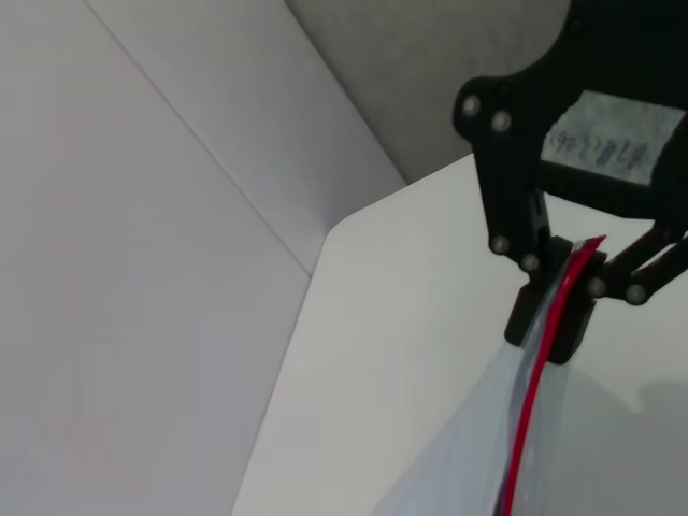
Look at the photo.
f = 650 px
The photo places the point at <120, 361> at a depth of 41.9 cm.
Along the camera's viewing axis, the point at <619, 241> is 38.3 cm out.
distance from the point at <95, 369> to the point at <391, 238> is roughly 29.1 cm
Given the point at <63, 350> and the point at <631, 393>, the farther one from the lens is the point at <63, 350>.
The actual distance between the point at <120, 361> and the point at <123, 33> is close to 24.9 cm.
